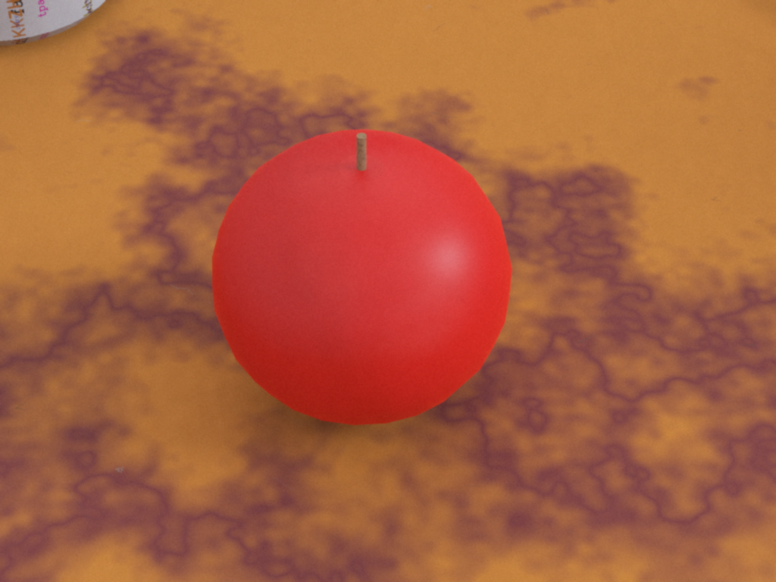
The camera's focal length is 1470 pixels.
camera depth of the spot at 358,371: 37 cm
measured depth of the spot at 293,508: 39 cm
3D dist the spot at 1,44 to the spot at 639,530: 31 cm
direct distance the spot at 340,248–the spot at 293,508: 7 cm
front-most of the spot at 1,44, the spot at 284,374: The spot at 284,374
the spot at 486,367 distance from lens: 43 cm
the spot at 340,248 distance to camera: 36 cm
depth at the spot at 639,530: 39 cm
